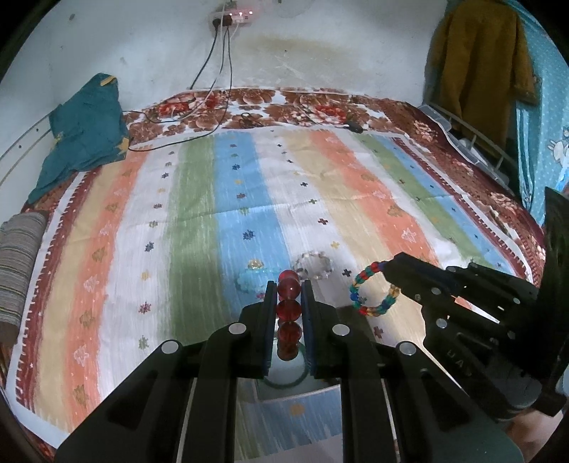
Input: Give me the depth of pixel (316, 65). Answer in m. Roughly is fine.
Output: Close to 0.80 metres.
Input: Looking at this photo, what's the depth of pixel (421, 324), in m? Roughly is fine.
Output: Looks like 0.28 metres.
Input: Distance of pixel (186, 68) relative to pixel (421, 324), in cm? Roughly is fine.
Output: That's roughly 115 centimetres.
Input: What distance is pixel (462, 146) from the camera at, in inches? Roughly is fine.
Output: I'd say 33 inches.
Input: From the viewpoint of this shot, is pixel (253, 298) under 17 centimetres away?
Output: no
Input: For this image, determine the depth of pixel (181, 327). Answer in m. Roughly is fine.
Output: Maybe 0.25 metres.
